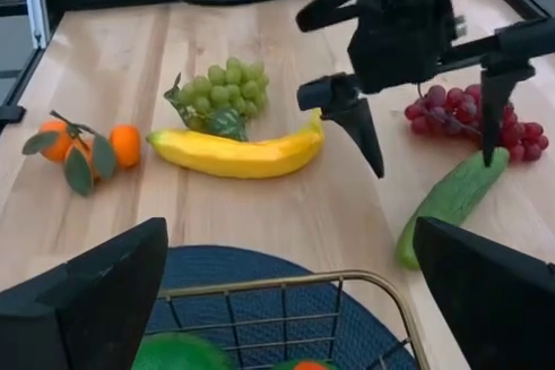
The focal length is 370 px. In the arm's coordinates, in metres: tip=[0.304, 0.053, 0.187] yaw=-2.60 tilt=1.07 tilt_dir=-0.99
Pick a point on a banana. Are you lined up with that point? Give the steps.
Banana: pixel (236, 151)
Where the gripper would land if lowered straight down: below the picture
Error right in the picture ≈ -0.041 m
Error up in the picture ≈ 0.187 m
Picture right, in the arm's axes = (cos(yaw), sin(yaw)) = (cos(-2.60), sin(-2.60)) = (-0.857, -0.516)
Picture up, in the arm's axes = (-sin(yaw), cos(yaw)) = (0.516, -0.857)
Move = error right × picture right + error up × picture up = -0.041 × (-0.857, -0.516) + 0.187 × (0.516, -0.857) = (0.132, -0.139) m
New position = tip + move = (0.304, 0.053) + (0.132, -0.139) = (0.436, -0.086) m
Length of the move = √(0.132² + (-0.139)²) = 0.192 m
Lined up (within 0.02 m)? 0.192 ≥ 0.02, so no
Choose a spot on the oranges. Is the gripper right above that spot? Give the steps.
Oranges: pixel (85, 146)
Where the gripper would land if lowered straight down: below the picture
Error right in the picture ≈ -0.192 m
Error up in the picture ≈ 0.193 m
Picture right, in the arm's axes = (cos(yaw), sin(yaw)) = (cos(-2.60), sin(-2.60)) = (-0.857, -0.516)
Picture up, in the arm's axes = (-sin(yaw), cos(yaw)) = (0.516, -0.857)
Move = error right × picture right + error up × picture up = -0.192 × (-0.857, -0.516) + 0.193 × (0.516, -0.857) = (0.264, -0.066) m
New position = tip + move = (0.304, 0.053) + (0.264, -0.066) = (0.568, -0.013) m
Length of the move = √(0.264² + (-0.066)²) = 0.272 m
Lined up (within 0.02 m)? 0.272 ≥ 0.02, so no
